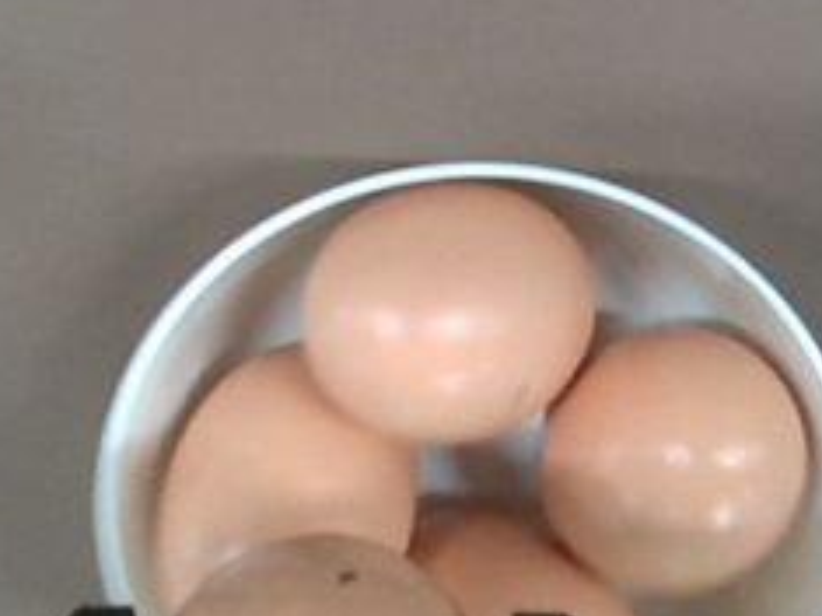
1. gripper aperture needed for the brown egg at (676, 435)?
3.8 centimetres, roughly.
